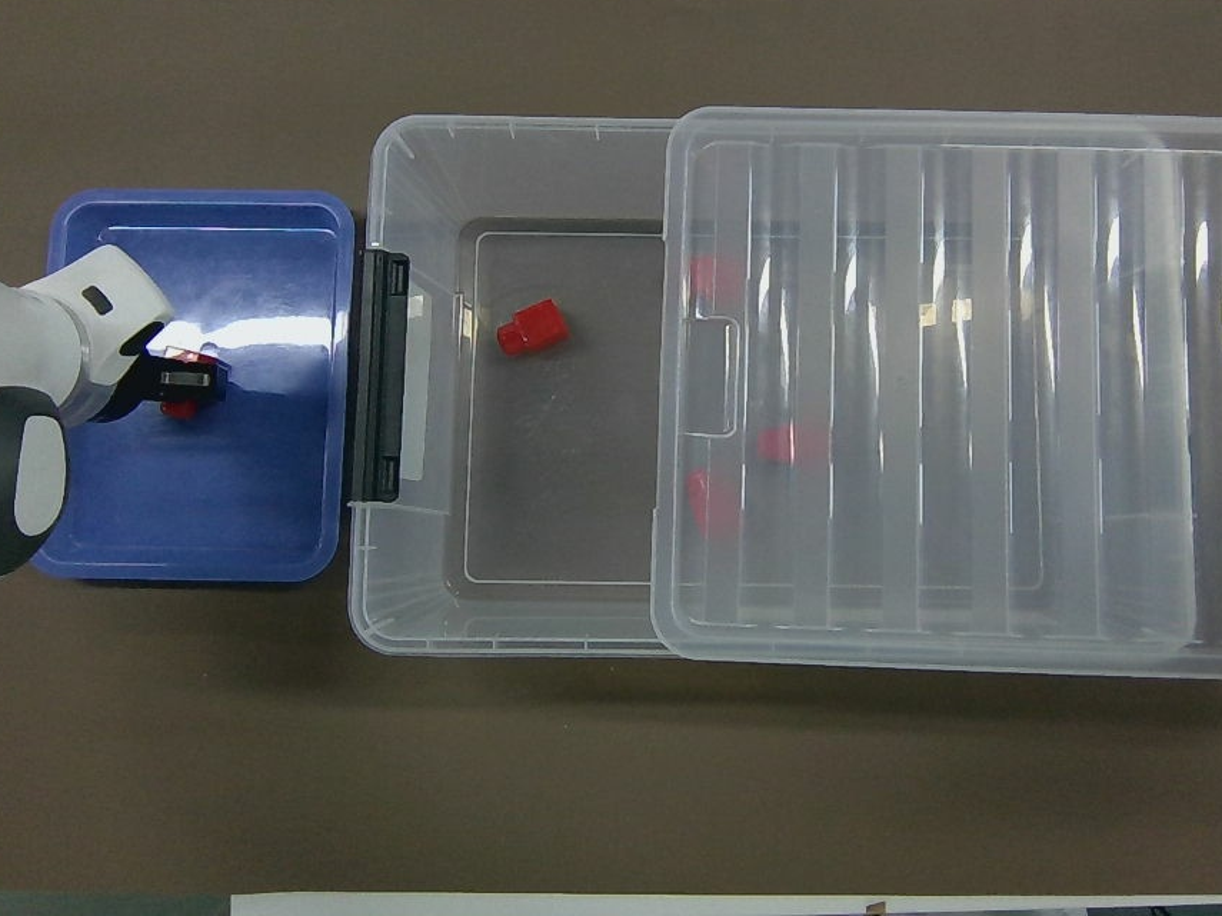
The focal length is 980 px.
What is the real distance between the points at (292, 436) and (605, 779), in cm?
39.6
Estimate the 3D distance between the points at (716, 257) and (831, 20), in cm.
33.5
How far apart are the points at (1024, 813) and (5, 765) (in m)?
0.851
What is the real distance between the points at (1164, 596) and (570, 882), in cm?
51.6
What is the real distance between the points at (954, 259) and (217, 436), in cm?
62.6
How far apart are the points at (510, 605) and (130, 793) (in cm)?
34.8
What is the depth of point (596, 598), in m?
0.840
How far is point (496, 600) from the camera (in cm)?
83.9
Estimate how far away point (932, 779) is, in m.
0.818
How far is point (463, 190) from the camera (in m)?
0.875
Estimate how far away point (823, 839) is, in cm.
81.5
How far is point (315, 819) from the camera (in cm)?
81.6
